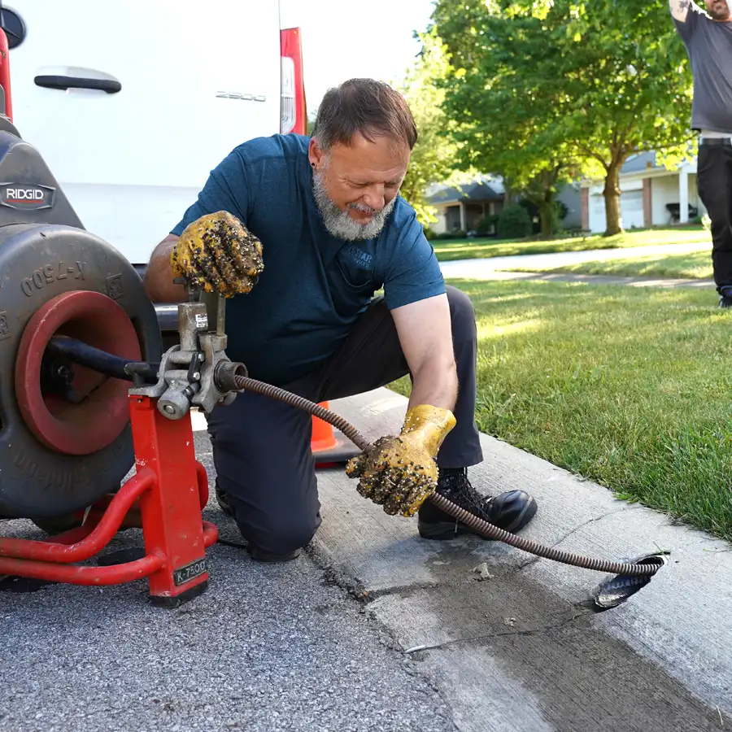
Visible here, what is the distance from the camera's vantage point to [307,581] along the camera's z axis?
2.36 metres

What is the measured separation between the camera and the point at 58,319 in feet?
6.77

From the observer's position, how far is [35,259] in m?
2.02

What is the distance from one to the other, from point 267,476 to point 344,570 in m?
0.38

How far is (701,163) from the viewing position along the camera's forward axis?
5852 millimetres

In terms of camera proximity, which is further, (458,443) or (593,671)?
(458,443)

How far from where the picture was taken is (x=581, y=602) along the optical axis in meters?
2.13

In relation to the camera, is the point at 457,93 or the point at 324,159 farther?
the point at 457,93

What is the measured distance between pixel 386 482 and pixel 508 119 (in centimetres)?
2081

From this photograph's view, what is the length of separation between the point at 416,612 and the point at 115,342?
108cm

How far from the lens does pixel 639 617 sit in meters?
2.00

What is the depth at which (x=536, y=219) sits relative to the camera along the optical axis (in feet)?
134

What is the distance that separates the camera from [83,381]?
90.2 inches

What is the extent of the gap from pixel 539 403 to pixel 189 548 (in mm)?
2013

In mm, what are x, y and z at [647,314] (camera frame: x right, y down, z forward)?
(2055, -377, 6098)

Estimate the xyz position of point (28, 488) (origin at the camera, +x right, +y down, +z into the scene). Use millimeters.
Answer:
(-817, 297, 2027)

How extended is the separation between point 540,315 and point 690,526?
435 centimetres

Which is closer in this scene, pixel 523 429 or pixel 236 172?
pixel 236 172

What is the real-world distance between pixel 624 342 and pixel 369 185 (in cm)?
311

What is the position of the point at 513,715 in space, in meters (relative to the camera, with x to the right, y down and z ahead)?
(0.30, 0.70, 1.67)

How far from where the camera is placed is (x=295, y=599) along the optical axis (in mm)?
2232

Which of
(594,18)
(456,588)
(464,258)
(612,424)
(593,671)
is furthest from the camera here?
(464,258)

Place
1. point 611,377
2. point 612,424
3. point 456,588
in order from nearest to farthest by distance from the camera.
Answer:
point 456,588, point 612,424, point 611,377
